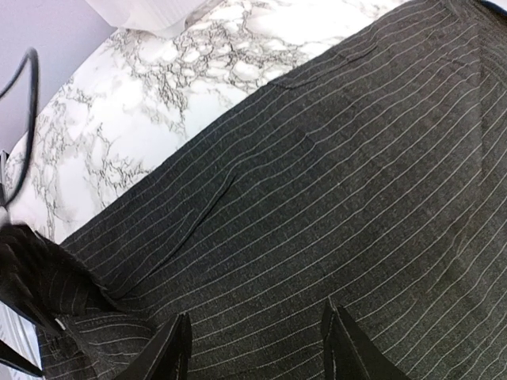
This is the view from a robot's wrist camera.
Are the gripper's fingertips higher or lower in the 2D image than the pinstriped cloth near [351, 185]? Lower.
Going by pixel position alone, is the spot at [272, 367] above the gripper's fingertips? No.
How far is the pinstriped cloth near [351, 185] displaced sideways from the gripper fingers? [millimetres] Right by 68 mm.
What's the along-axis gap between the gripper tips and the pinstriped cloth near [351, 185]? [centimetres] 9.3 cm.
